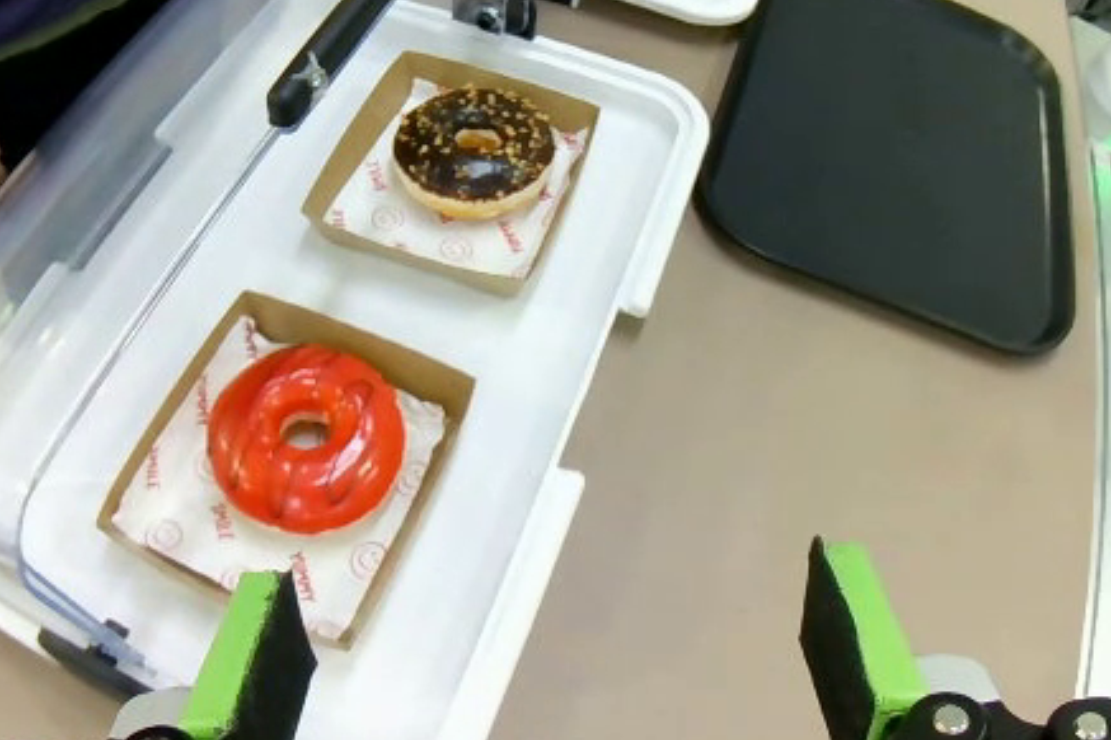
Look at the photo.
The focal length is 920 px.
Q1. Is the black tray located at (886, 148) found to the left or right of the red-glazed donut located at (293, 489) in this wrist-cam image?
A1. right

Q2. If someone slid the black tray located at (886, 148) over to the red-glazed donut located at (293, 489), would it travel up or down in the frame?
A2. down

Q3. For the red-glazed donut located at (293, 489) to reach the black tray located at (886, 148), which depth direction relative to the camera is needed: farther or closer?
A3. farther

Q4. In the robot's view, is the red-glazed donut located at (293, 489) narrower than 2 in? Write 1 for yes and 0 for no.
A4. 0

